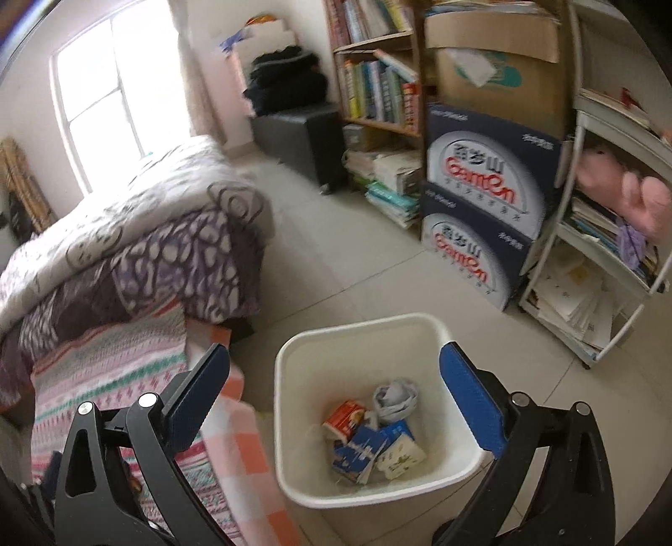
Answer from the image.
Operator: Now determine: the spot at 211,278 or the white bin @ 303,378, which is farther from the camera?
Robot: The spot at 211,278
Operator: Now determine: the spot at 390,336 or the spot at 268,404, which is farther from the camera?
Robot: The spot at 268,404
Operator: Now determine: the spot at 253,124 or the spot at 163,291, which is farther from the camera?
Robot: The spot at 253,124
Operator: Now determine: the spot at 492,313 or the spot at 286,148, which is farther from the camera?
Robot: The spot at 286,148
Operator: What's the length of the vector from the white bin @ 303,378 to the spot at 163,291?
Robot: 12.9in
